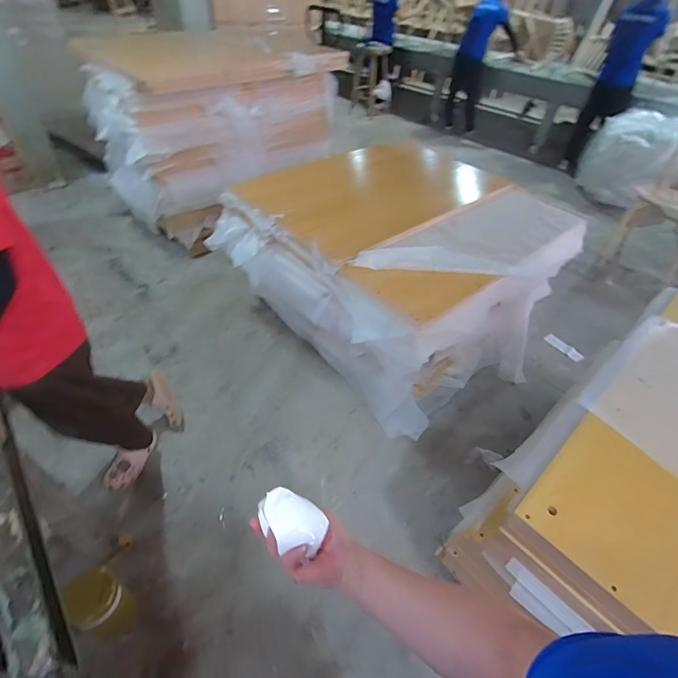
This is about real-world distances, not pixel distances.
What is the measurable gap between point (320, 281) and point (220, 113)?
1.24 m

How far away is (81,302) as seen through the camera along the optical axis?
2.17 meters

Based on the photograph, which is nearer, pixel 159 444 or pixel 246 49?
pixel 159 444

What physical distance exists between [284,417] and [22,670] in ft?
4.24

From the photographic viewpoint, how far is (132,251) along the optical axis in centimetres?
246.3

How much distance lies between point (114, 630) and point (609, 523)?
1278 mm

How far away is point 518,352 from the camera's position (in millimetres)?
1849

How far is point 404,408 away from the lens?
5.315 ft

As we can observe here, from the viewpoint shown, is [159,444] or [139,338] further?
[139,338]

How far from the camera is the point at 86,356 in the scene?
1.04 metres

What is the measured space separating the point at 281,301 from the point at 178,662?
4.432ft

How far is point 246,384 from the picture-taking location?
6.079 ft

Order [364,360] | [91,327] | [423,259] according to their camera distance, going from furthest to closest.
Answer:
[91,327] → [364,360] → [423,259]

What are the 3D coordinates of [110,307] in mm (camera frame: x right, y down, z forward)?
(-1249, -174, 2134)

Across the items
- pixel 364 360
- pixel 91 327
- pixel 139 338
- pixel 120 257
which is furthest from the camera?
pixel 120 257

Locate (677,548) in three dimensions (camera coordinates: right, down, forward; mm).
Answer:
(714, 442, 823)

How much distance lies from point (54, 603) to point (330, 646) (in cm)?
80.7

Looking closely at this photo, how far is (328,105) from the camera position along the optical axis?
2.52 metres

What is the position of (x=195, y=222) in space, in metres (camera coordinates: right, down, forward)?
(-0.868, -0.704, 2.358)

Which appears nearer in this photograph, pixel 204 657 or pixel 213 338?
pixel 204 657

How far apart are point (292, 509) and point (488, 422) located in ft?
4.78

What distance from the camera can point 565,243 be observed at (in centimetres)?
157.0

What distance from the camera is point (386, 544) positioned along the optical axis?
134.3 cm
